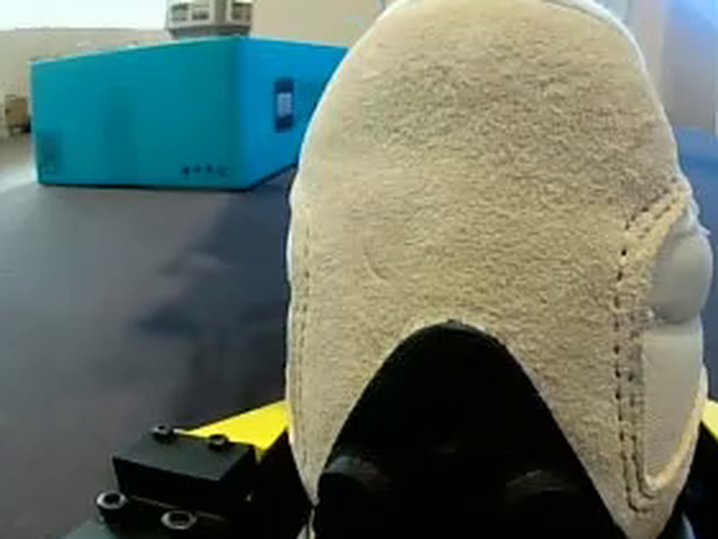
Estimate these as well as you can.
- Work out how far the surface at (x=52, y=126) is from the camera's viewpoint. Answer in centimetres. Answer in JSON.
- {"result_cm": 53.3}
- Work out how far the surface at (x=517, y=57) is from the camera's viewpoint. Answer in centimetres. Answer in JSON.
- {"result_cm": 5.2}
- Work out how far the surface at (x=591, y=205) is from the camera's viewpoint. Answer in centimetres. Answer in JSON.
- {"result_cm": 5.3}
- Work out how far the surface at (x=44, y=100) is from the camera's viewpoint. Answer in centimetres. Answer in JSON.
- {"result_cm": 52.5}
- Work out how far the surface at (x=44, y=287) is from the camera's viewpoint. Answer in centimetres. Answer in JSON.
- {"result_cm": 28.9}
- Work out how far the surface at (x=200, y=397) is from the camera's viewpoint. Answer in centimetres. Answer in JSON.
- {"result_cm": 19.4}
